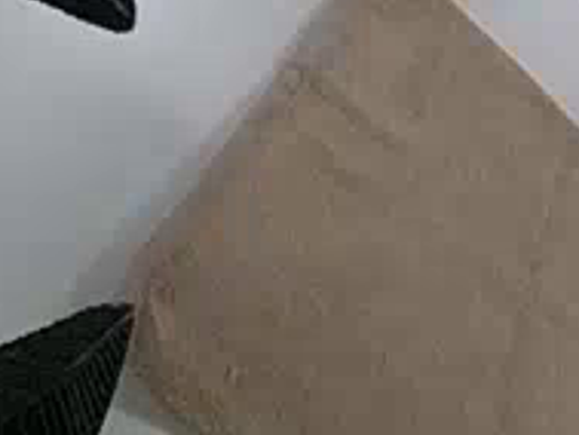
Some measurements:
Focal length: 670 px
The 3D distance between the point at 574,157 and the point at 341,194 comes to twenty-two centimetres.
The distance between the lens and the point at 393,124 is thirty-eight centimetres.
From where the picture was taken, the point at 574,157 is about forty-six centimetres away.
